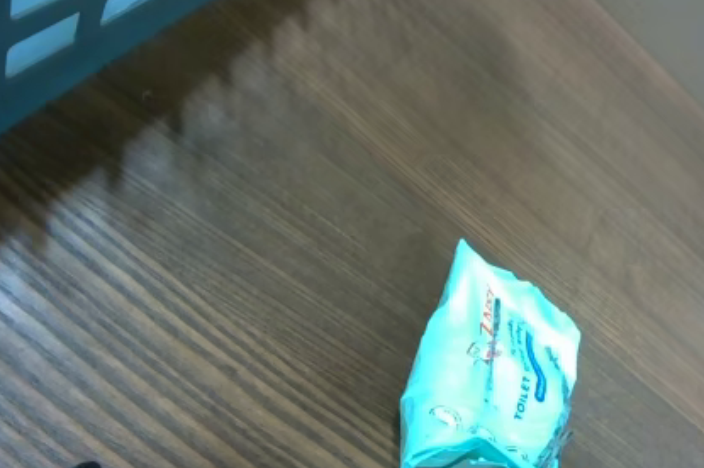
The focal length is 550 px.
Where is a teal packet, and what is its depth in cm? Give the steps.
Location: (484, 404)
Edges: (415, 363), (567, 416)
Span in pixels = √((567 - 415)² + (416 - 363)²) = 161 px
True span ≈ 6.5 cm
Depth = focal length · true span / span in pixels = 550 · 6.5 / 161 = 22.2 cm
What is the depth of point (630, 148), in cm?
44.2
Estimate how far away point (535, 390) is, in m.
0.223
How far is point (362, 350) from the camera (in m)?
0.231
